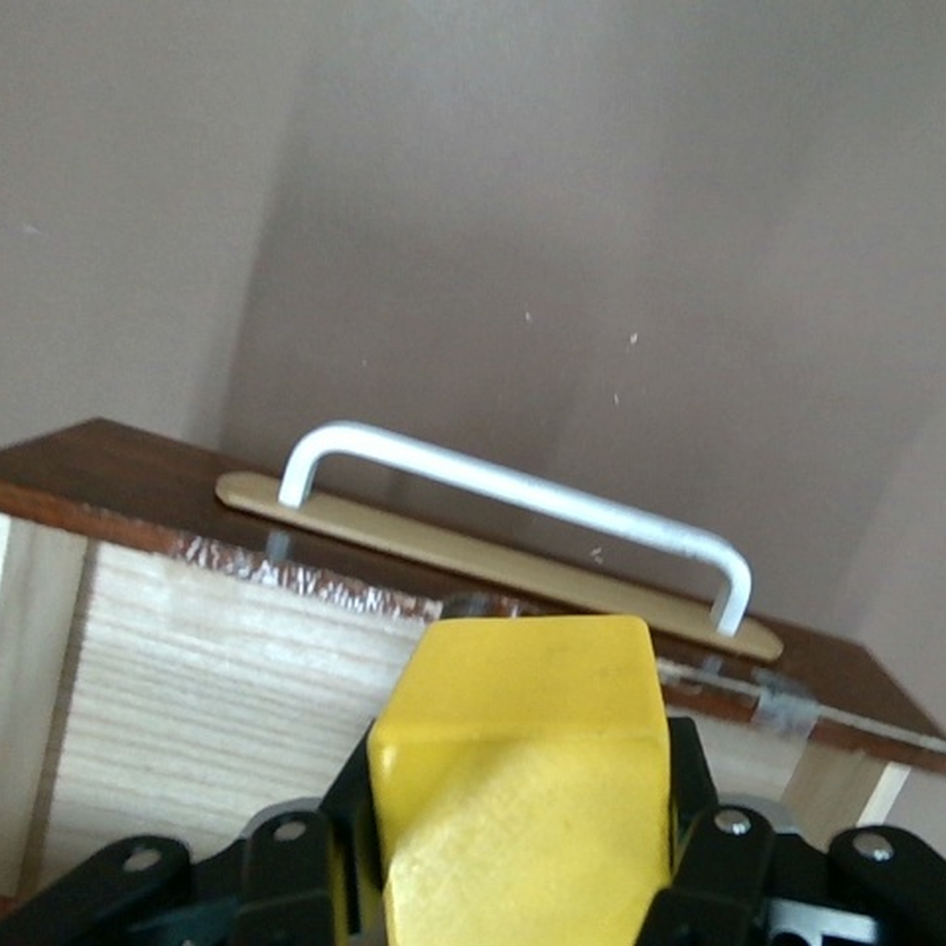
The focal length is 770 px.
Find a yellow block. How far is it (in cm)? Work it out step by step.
Pixel: (519, 743)
Edge pixels: (373, 781), (669, 781)
Size in pixels = 669 - 373 = 296 px
Actual size ≈ 4.9 cm
Distance = focal length * actual size / size in pixels = 770 * 4.9 / 296 = 12.7 cm
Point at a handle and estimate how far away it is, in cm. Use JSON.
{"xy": [365, 442], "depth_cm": 24.9}
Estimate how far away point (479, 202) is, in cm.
36.8
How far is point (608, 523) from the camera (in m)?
0.26
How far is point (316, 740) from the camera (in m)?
0.31
